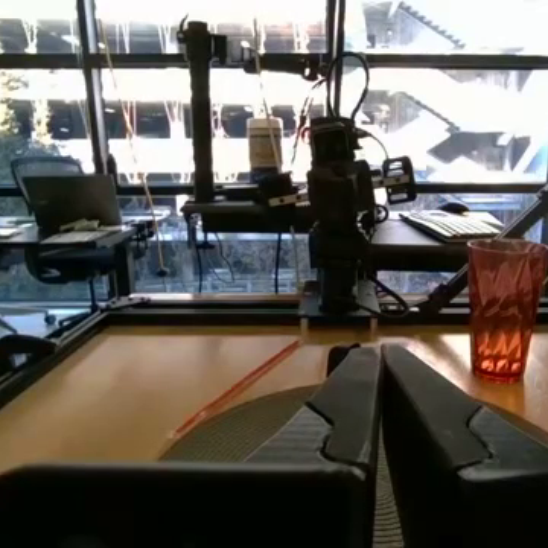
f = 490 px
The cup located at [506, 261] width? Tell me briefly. I'd say 2.9 inches.
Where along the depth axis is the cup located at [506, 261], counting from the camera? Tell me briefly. I'd estimate 22.0 inches.
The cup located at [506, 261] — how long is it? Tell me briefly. I'd guess 6.9 inches.
